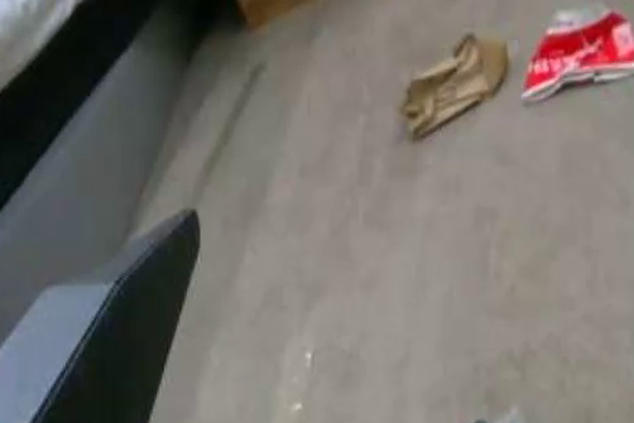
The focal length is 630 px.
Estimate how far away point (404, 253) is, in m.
0.806
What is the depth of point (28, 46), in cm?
103.1
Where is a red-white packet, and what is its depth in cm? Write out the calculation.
Position in the image: (590, 47)
Opposite edges: (529, 61), (633, 33)
Span in pixels = sqrt((633 - 529)^2 + (61 - 33)^2) = 108 px
Actual span ≈ 14.7 cm
Depth = focal length * actual span / span in pixels = 630 * 14.7 / 108 = 85.8 cm
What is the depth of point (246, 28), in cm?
171.0
